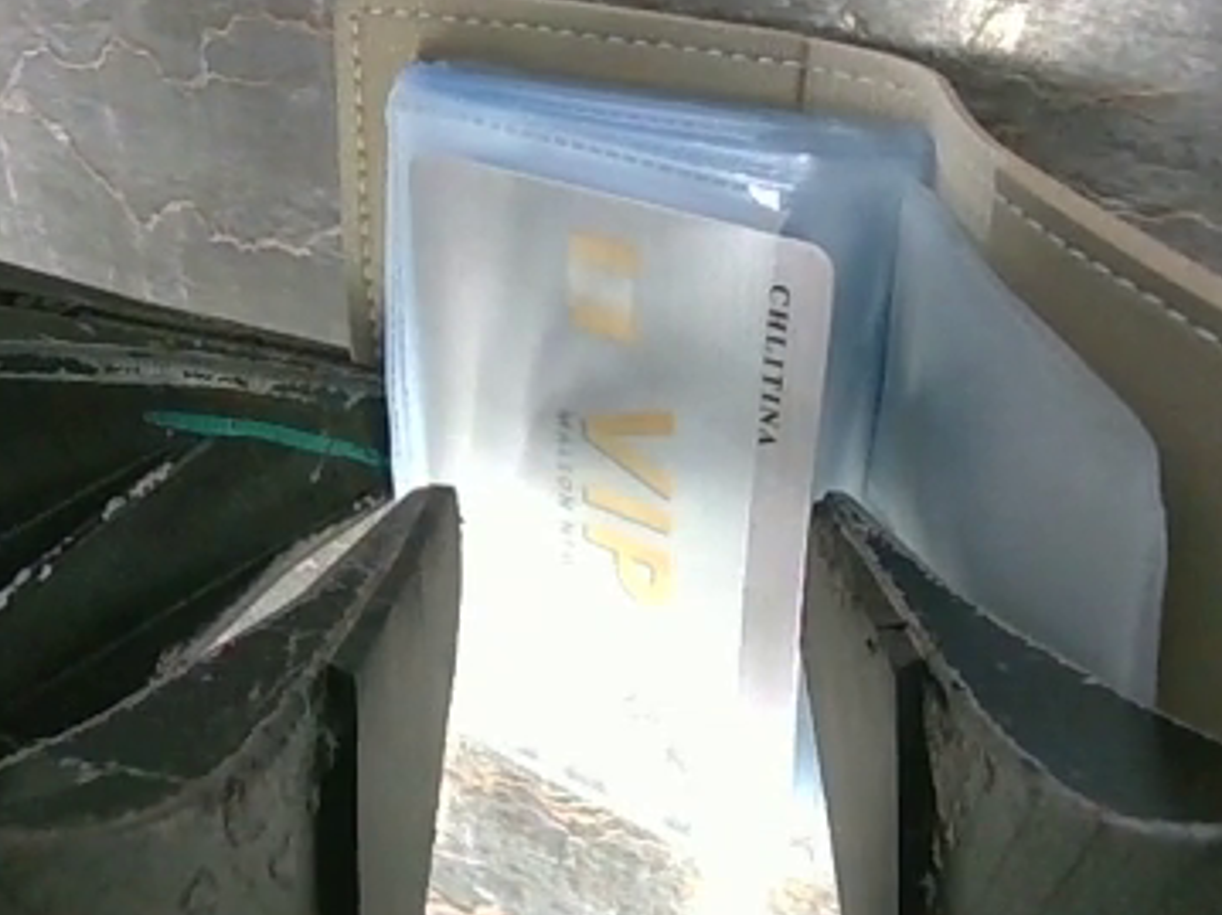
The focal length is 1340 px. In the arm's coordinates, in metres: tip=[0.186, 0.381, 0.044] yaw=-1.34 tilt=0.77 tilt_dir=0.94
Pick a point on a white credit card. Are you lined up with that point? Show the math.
White credit card: at (607, 358)
Where the gripper would land if it went straight down: (653, 503)
Error right in the picture ≈ -0.005 m
Error up in the picture ≈ 0.017 m
Picture right, in the arm's axes = (cos(yaw), sin(yaw)) = (cos(-1.34), sin(-1.34)) = (0.229, -0.973)
Picture up, in the arm's axes = (-sin(yaw), cos(yaw)) = (0.973, 0.229)
Move = error right × picture right + error up × picture up = -0.005 × (0.229, -0.973) + 0.017 × (0.973, 0.229) = (0.015, 0.009) m
Goal = tip + move = (0.186, 0.381) + (0.015, 0.009) = (0.201, 0.390) m
Length of the move = √(0.015² + 0.009²) = 0.017 m
Lined up (within 0.02 m)? 0.017 < 0.02, so yes
